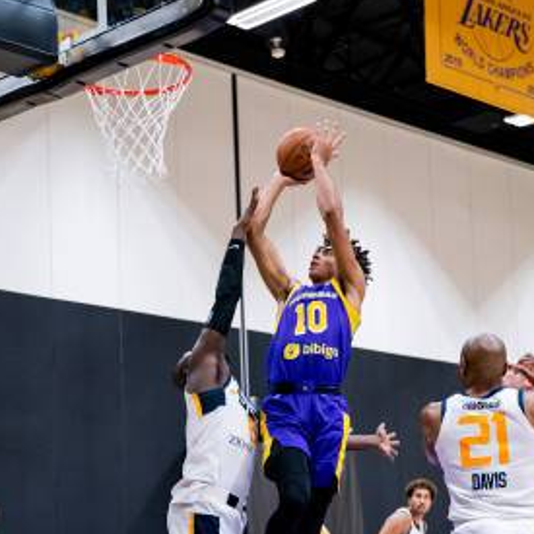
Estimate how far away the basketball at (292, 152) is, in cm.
675.8
